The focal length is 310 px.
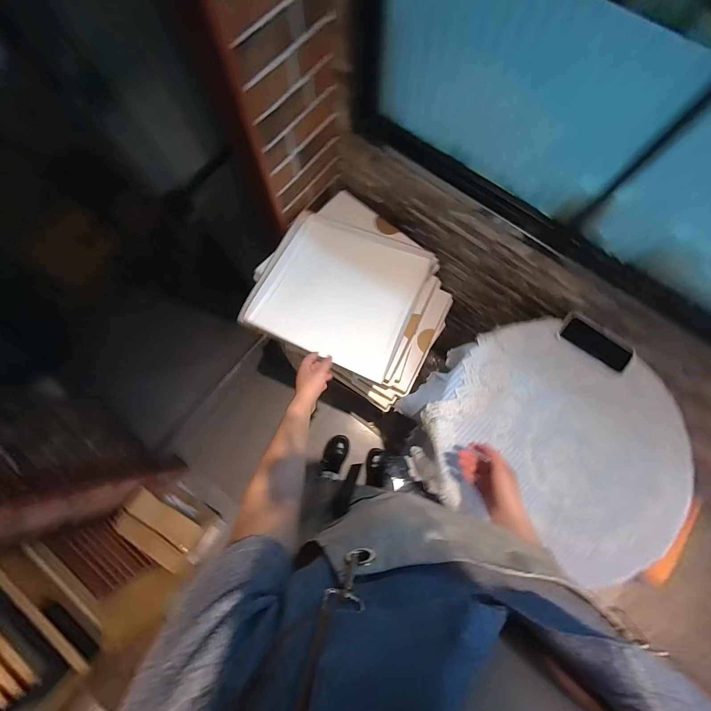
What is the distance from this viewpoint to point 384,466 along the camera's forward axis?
1.366 m

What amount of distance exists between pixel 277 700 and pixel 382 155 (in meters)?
0.884

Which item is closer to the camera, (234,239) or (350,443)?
(234,239)

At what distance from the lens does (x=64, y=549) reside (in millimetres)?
884

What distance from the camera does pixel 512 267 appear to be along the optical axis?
762 mm

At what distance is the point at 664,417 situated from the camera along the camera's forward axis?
2.266 feet

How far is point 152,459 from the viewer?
136.3cm

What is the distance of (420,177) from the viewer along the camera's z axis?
0.748 metres

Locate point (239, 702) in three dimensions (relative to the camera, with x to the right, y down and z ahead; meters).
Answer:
(-0.050, 0.147, 0.133)

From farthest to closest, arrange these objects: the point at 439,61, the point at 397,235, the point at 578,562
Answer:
1. the point at 397,235
2. the point at 578,562
3. the point at 439,61

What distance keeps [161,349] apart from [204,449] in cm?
57.7

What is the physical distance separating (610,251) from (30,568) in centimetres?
153.9

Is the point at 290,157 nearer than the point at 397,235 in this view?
Yes

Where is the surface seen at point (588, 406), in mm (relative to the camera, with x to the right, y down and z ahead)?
(528, 115, 709)

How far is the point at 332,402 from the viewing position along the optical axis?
141.4 centimetres

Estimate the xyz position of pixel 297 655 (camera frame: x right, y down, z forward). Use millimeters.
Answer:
(-28, 146, 152)

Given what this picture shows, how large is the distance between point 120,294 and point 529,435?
1802 mm

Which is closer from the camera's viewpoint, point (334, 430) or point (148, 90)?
point (148, 90)

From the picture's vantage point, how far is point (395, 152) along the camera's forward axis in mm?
730

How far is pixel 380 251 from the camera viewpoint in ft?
2.696

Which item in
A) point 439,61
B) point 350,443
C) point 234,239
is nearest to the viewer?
point 439,61

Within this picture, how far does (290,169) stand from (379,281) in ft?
1.114

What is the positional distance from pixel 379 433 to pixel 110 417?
1129 millimetres
